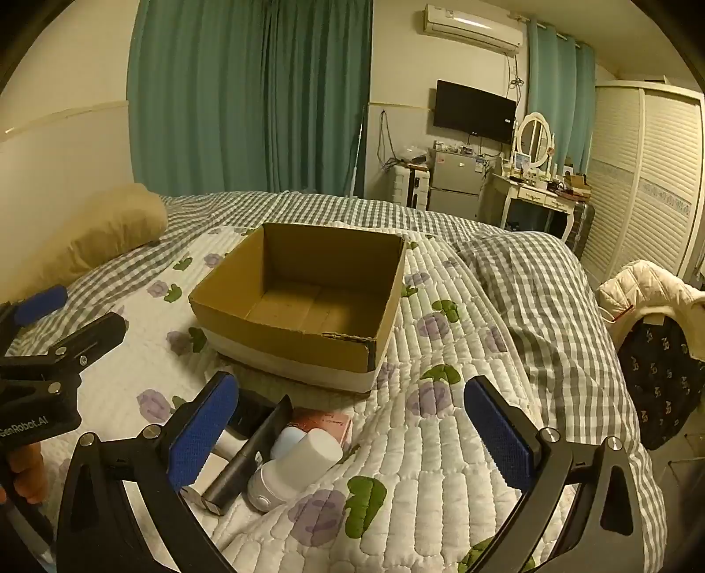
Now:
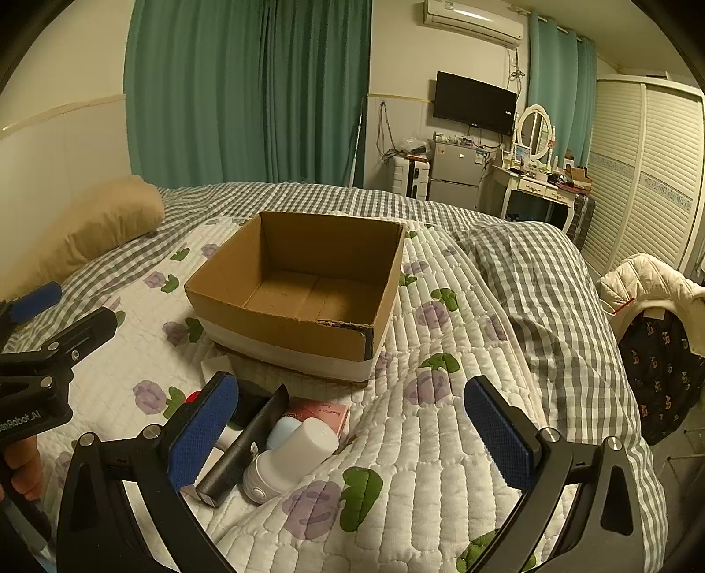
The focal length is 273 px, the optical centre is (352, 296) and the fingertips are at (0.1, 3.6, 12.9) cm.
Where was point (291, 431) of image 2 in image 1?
[295, 441]
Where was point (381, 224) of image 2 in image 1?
[383, 236]
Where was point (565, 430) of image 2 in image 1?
[564, 436]
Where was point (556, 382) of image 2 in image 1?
[555, 392]
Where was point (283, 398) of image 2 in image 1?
[287, 408]
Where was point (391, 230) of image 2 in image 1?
[393, 242]
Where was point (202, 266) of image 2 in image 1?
[206, 276]
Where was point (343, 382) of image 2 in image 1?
[346, 393]
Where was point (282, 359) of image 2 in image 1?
[285, 370]
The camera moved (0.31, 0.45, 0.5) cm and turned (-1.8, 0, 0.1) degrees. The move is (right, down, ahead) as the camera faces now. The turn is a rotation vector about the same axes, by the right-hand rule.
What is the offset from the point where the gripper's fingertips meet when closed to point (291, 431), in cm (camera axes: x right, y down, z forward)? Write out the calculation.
Same point in image 1: (295, 441)
Lens distortion: too large to triangulate
Depth ≈ 22.3 cm
Right of the camera ≈ -5.6 cm
Down from the camera ≈ 12.4 cm
Offset = (right, down, depth) − fingertips = (-5.6, 12.4, 22.3) − (0.1, 3.6, 12.9) = (-5.7, 8.8, 9.4) cm
Would the fingertips close on that exact spot? no
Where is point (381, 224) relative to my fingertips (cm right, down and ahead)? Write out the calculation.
Same point in image 1: (383, 236)
Lens distortion: small
Without the rotation = (383, 236) rotated by (1.8, 0, -0.1) degrees = (383, 227)
Parallax in y = 227 − 224 = 3 px, too small to triangulate
Depth ≈ 35.6 cm
Right of the camera ≈ 3.9 cm
Down from the camera ≈ -9.7 cm
Offset = (right, down, depth) − fingertips = (3.9, -9.7, 35.6) − (0.1, 3.6, 12.9) = (3.8, -13.3, 22.7) cm
Would the fingertips close on that exact spot? no
